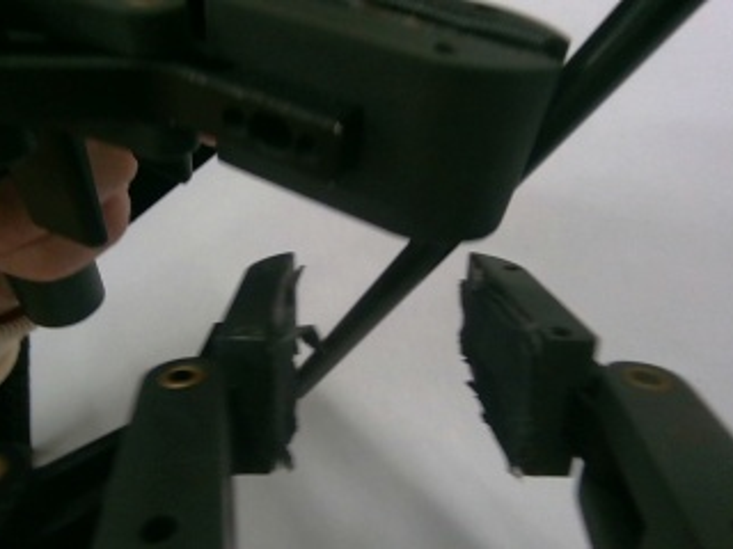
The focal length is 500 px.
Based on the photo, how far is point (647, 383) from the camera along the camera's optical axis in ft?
0.29

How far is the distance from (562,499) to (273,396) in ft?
0.36

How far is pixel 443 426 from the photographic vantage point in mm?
187

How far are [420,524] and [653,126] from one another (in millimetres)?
205

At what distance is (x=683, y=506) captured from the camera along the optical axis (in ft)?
0.20

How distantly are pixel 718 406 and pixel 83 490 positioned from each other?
0.549 feet

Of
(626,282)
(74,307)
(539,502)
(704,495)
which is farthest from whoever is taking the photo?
(626,282)

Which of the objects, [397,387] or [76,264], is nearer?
[76,264]

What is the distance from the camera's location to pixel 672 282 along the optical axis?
18.5cm

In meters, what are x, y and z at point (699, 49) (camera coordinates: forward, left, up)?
(0.261, -0.168, 0.114)

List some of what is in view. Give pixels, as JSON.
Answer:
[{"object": "rod", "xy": [367, 314]}]

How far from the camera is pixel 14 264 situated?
0.314 ft

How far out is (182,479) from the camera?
0.06 m

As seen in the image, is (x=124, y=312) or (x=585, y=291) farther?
(x=124, y=312)

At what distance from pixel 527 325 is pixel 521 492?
0.09m

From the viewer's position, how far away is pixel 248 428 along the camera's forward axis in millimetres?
90

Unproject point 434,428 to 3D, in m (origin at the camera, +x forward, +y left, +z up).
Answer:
(0.187, -0.025, -0.058)

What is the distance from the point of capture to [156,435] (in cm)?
6.9
